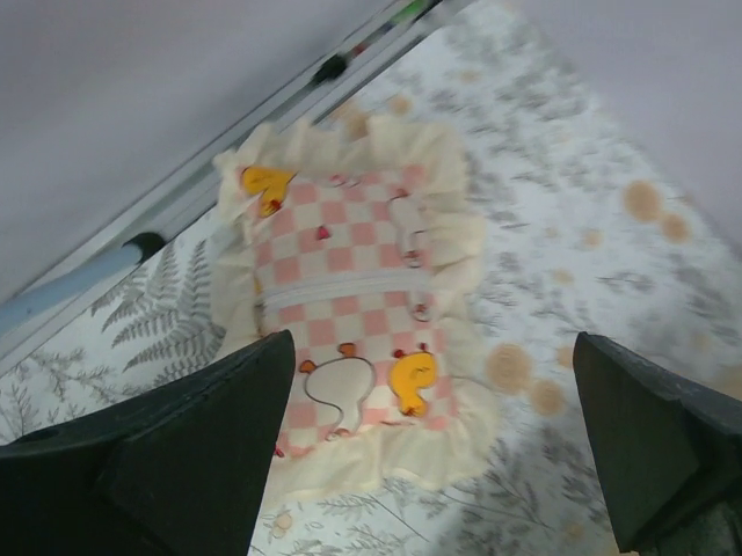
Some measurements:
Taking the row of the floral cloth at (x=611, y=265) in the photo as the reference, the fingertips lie below it.
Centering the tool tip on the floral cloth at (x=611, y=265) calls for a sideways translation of 0.149m right.
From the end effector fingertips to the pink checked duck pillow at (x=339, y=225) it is 0.185m.
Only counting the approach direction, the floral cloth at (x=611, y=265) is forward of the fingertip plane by 0.209m.
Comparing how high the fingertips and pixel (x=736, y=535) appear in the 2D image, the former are higher.
